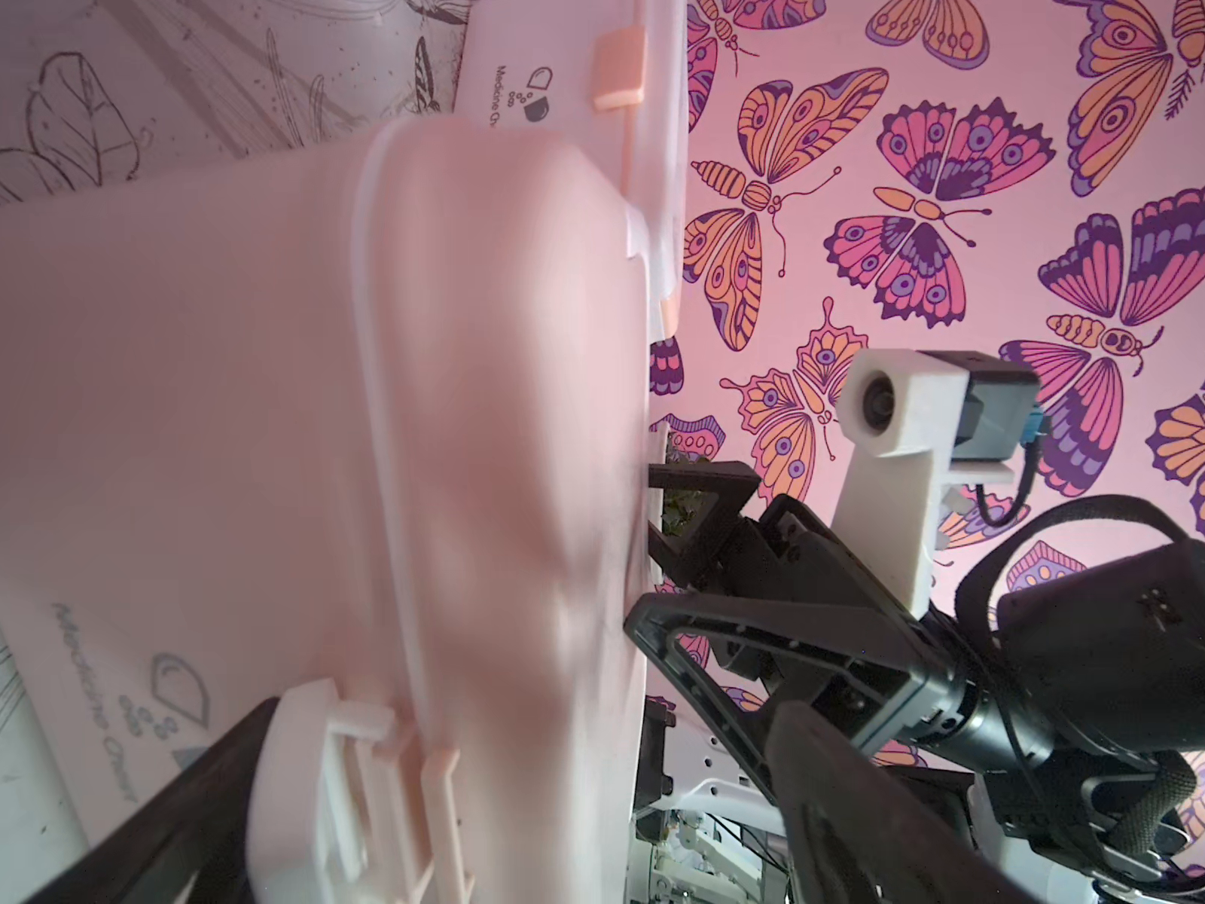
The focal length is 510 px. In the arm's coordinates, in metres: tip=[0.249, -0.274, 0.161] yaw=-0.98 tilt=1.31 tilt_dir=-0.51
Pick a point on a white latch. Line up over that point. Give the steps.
White latch: at (327, 782)
Where the gripper would land: (145, 661)
Gap right in the image ≈ -0.025 m (as if seen from straight overhead; perspective puts the point's pixel right of the landing spot)
Gap up in the image ≈ 0.002 m
Image right, in the arm's axes = (cos(yaw), sin(yaw)) = (cos(-0.98), sin(-0.98)) = (0.557, -0.830)
Image up, in the arm's axes = (-sin(yaw), cos(yaw)) = (0.830, 0.557)
Move = gap right × image right + gap up × image up = -0.025 × (0.557, -0.830) + 0.002 × (0.830, 0.557) = (-0.012, 0.022) m
New position = tip + move = (0.249, -0.274) + (-0.012, 0.022) = (0.237, -0.252) m
Length of the move = √((-0.012)² + 0.022²) = 0.025 m
Already lined up (within 0.02 m)? 0.025 ≥ 0.02, so no
